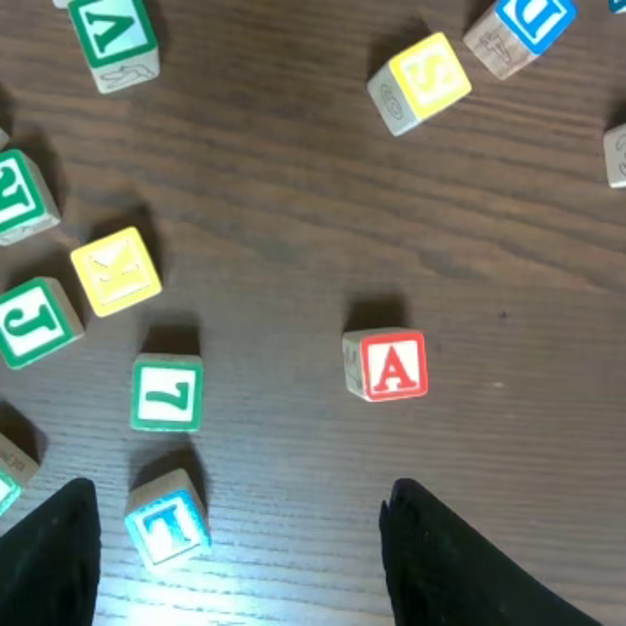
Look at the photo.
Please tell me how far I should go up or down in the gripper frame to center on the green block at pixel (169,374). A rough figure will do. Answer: Down: 6 centimeters
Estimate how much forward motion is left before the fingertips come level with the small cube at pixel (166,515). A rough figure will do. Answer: Approx. 11 centimeters
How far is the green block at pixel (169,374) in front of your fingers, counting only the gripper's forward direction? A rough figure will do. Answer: Approx. 13 centimeters
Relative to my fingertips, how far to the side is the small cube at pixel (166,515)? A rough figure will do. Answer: Left: 3 centimeters
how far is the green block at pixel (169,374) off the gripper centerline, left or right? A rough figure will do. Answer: Left: 3 centimeters
